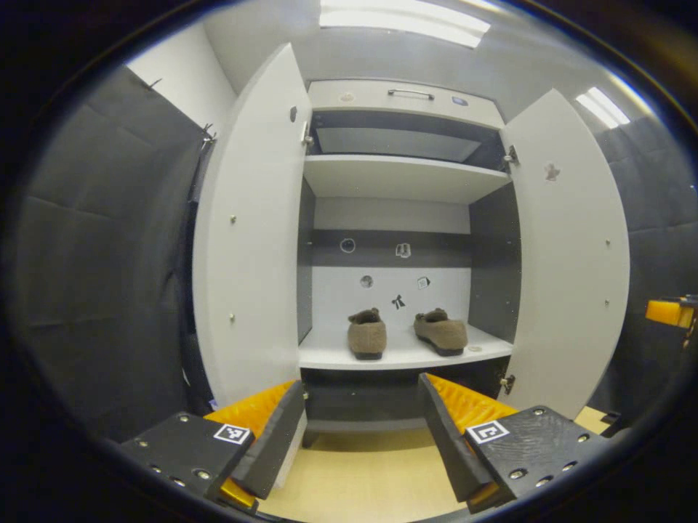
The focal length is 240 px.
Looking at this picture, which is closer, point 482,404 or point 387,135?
point 482,404

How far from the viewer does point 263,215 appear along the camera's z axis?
267 millimetres

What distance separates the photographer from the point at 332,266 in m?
0.685

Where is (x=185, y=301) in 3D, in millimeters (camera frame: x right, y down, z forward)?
(-774, 206, 884)

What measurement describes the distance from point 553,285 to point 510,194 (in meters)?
0.291

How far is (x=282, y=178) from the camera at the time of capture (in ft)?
1.063

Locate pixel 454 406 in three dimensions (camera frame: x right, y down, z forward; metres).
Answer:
(0.059, 0.093, 0.097)

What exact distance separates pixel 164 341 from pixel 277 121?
3.473 feet

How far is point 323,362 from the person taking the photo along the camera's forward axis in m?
0.402

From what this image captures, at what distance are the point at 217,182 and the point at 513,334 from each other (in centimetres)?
61.9

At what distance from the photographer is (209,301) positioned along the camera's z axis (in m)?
0.158

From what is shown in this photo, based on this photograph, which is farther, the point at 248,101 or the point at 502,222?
the point at 502,222

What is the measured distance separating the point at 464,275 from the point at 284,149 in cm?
65.6

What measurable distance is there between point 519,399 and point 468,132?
788 millimetres

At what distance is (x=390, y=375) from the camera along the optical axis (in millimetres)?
635

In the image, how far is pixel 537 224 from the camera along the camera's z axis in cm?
35.8

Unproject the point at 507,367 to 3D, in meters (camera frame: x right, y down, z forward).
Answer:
(0.375, 0.286, 0.403)

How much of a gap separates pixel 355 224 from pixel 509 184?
1.510 feet

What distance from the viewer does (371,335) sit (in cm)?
43.5

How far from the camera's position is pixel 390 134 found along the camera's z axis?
1.903 feet

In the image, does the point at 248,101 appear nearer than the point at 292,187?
Yes

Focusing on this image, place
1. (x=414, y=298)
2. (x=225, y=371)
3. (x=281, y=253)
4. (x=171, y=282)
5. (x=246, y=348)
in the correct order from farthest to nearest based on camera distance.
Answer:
1. (x=171, y=282)
2. (x=414, y=298)
3. (x=281, y=253)
4. (x=246, y=348)
5. (x=225, y=371)

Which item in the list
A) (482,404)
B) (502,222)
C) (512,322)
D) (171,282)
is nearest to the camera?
(482,404)
